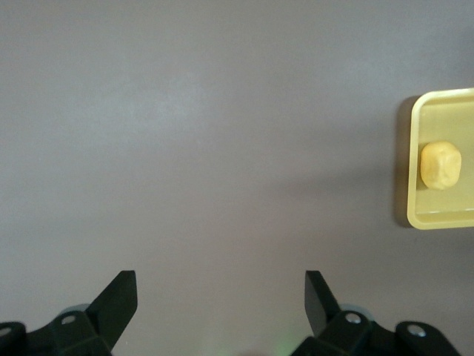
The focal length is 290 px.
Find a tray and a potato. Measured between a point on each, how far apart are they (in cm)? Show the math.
Tray: pixel (415, 148), depth: about 53.1 cm
Potato: pixel (440, 165), depth: about 52.0 cm
Difference in the image plane: about 5.1 cm
Depth difference = 53.1 - 52.0 = 1.1 cm
Distance = sqrt(difference in the image plane^2 + depth difference^2) = sqrt(5.1^2 + 1.1^2) = 5.2 cm
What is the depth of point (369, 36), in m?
0.51
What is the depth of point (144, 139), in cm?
57.5
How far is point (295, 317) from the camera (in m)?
0.63
